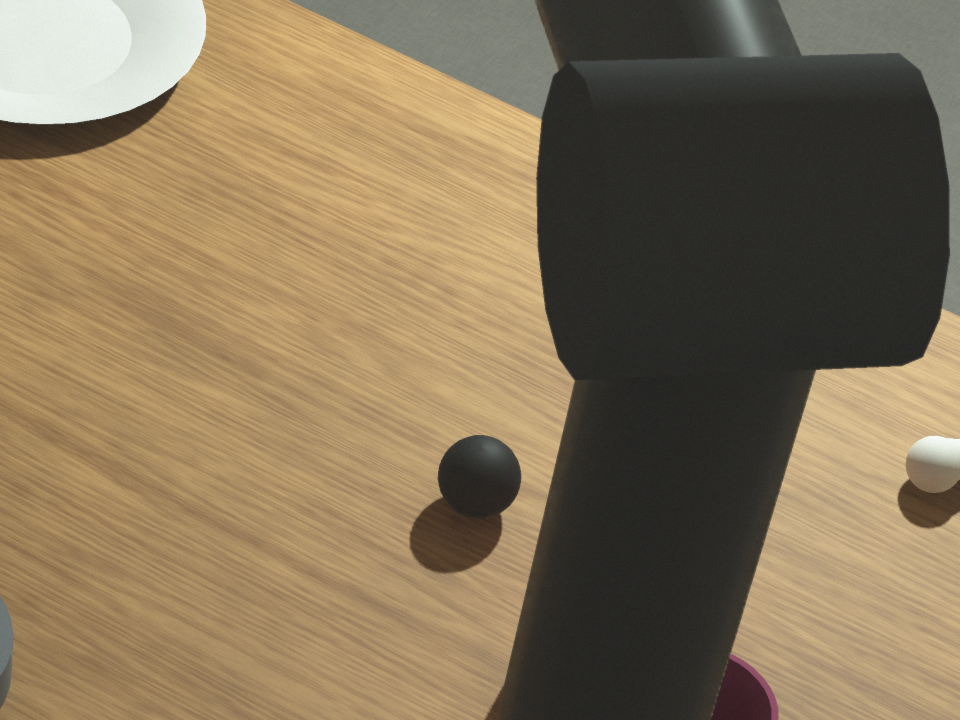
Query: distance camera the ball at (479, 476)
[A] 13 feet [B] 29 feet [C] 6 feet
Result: [C]
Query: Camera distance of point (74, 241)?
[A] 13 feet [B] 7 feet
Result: [B]
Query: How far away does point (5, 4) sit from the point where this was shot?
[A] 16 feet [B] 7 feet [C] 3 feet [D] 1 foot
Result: [B]
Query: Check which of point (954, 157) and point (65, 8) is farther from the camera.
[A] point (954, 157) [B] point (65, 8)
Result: [A]
